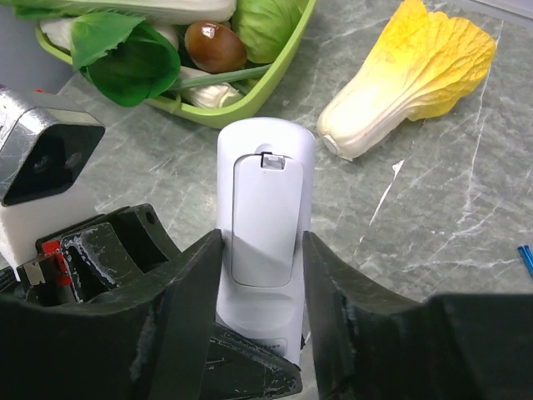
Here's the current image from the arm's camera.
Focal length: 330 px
**How far apart are the jaw tips and the white remote control seen at (x=265, y=172)? Reply in plain English.**
3.0 cm from the fingertips.

